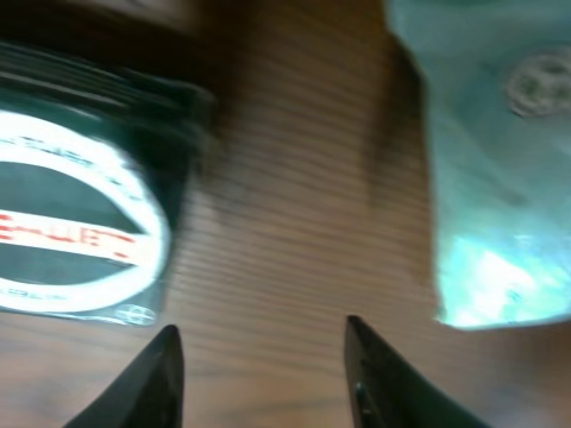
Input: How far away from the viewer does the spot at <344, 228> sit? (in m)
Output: 0.125 m
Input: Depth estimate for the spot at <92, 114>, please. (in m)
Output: 0.065 m
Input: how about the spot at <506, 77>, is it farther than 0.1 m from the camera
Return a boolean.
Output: false
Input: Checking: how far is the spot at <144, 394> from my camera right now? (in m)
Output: 0.060 m
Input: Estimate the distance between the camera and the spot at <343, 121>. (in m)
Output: 0.101 m
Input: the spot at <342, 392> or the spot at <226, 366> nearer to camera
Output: the spot at <226, 366>
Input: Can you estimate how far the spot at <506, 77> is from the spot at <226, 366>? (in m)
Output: 0.147 m
